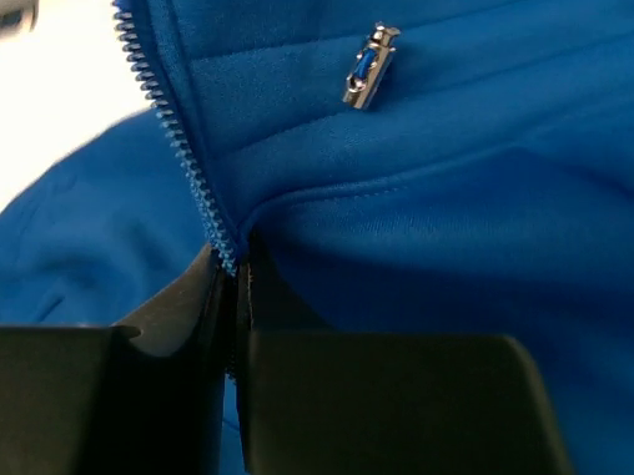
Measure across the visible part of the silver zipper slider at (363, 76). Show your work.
True size ≈ 3.1 cm
Opposite edges: (350, 104), (389, 27)
Size in the image = √((389 - 350)² + (104 - 27)²) = 86 px
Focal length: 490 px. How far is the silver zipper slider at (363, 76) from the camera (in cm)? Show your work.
Distance = focal length · true size / size in the image = 490 · 3.1 / 86 = 17.7 cm
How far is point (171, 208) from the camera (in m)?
0.386
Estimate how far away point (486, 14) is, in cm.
19.0
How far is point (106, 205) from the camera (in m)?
0.423
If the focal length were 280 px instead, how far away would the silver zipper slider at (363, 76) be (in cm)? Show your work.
Distance = focal length · true size / size in the image = 280 · 3.1 / 86 = 10.1 cm
